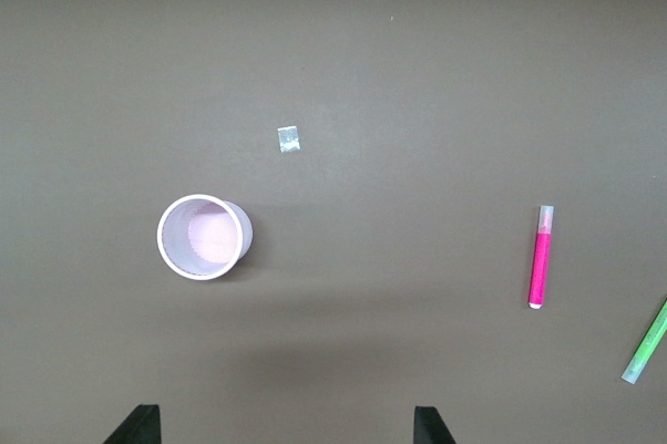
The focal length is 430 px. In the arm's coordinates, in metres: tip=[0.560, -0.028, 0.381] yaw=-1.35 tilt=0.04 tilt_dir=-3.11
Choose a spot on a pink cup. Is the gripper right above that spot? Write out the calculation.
Pink cup: pixel (204, 236)
Spot straight below the gripper: (310, 265)
Gap right in the picture ≈ -0.127 m
Gap up in the picture ≈ 0.040 m
Picture right, in the arm's axes = (cos(yaw), sin(yaw)) = (cos(-1.35), sin(-1.35)) = (0.219, -0.976)
Picture up, in the arm's axes = (-sin(yaw), cos(yaw)) = (0.976, 0.219)
Move = gap right * picture right + gap up * picture up = -0.127 * (0.219, -0.976) + 0.040 * (0.976, 0.219) = (0.011, 0.133) m
New position = tip + move = (0.560, -0.028) + (0.011, 0.133) = (0.571, 0.105) m
Length of the move = sqrt(0.011^2 + 0.133^2) = 0.133 m
Lined up (within 0.02 m)? 0.133 >= 0.02, so no
